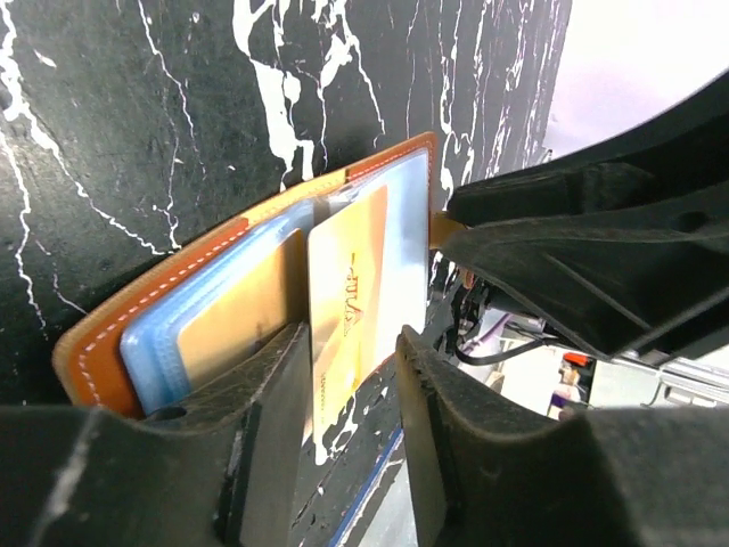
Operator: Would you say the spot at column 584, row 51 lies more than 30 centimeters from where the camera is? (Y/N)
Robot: Y
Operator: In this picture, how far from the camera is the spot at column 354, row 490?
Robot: 28.2 centimeters
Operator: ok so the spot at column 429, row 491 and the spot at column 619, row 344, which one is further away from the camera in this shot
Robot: the spot at column 619, row 344
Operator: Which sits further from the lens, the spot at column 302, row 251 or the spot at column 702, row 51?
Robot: the spot at column 702, row 51
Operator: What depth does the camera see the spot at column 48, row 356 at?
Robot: 8.4 centimeters
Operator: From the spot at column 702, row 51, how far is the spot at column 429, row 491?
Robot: 62.9 centimeters
